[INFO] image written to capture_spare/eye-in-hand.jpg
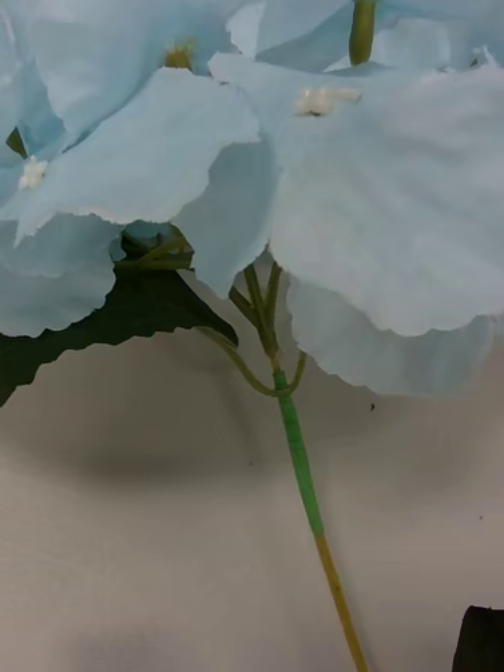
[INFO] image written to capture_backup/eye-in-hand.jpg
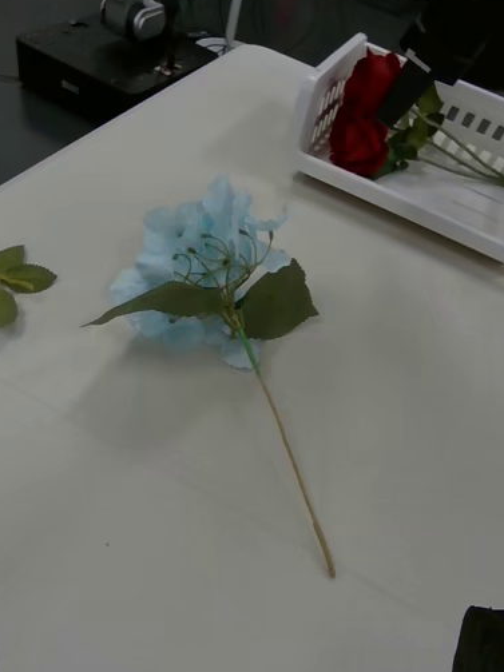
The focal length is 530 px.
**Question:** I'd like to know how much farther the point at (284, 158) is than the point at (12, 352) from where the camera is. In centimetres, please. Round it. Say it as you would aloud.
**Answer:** thirty-three centimetres

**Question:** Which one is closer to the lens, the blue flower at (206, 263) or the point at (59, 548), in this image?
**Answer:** the point at (59, 548)

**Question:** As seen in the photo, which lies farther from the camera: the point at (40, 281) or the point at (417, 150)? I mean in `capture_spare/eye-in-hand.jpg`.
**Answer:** the point at (40, 281)

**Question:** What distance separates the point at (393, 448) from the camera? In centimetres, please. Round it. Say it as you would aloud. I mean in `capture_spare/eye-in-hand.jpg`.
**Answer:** sixteen centimetres

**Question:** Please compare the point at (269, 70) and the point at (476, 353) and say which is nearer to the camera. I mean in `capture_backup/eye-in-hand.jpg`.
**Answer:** the point at (476, 353)

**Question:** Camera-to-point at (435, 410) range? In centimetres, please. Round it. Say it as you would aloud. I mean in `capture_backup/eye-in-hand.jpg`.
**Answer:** forty-nine centimetres

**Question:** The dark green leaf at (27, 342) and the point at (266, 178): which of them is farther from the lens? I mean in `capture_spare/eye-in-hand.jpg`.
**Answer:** the dark green leaf at (27, 342)

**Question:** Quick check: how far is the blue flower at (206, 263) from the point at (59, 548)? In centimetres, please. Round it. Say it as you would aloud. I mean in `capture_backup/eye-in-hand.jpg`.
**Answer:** twenty-four centimetres

